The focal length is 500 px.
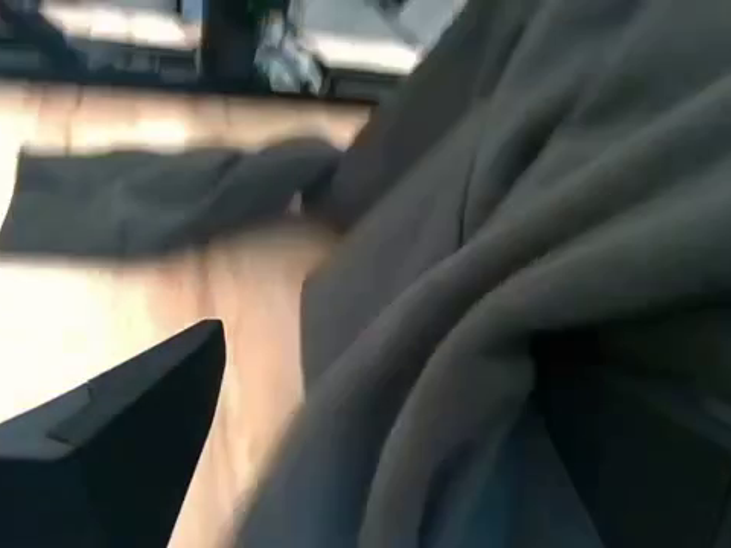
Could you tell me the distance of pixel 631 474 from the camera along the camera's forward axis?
0.079 metres

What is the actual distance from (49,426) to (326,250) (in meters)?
0.280

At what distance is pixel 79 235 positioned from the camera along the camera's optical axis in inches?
11.25

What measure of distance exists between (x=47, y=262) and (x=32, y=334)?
0.051m

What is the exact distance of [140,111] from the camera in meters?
0.400

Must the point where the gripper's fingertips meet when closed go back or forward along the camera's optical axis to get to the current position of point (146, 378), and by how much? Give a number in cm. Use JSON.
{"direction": "back", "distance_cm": 3.6}

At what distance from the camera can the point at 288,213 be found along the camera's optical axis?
0.351 metres

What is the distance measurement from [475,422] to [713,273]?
4.5 cm

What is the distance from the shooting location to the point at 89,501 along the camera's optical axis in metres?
0.057

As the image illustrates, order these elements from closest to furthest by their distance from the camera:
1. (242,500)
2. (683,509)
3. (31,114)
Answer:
(683,509), (242,500), (31,114)

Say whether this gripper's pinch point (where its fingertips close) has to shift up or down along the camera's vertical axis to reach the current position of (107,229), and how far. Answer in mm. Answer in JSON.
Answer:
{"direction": "up", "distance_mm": 46}

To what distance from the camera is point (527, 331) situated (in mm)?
90

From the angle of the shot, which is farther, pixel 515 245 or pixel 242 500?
pixel 242 500

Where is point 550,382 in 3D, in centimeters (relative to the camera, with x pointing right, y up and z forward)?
(3.6, -2.2, 10.0)

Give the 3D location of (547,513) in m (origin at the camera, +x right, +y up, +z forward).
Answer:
(0.037, -0.050, 0.104)

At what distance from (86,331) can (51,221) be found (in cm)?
8.9

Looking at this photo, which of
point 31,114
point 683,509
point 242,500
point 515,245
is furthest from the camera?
point 31,114

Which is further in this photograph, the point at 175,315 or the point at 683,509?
the point at 175,315

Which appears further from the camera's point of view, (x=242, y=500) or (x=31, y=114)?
(x=31, y=114)

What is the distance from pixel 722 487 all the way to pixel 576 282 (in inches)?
1.32

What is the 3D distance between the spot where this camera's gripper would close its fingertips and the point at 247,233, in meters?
0.238

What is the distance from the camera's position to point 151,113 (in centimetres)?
40.2

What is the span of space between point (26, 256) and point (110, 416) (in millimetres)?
262

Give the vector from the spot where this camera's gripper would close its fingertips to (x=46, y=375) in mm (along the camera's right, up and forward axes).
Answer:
(-155, -29, 113)

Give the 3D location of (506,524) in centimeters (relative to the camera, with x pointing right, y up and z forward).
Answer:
(2.9, -5.2, 10.4)

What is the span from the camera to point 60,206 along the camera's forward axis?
0.971 feet

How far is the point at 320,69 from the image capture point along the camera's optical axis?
1.631 feet
